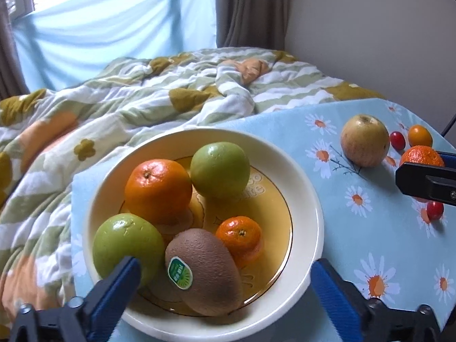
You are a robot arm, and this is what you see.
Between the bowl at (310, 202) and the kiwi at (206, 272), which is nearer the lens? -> the kiwi
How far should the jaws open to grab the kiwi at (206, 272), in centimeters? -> 4.0 cm
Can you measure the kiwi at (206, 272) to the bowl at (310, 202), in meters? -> 0.103 m
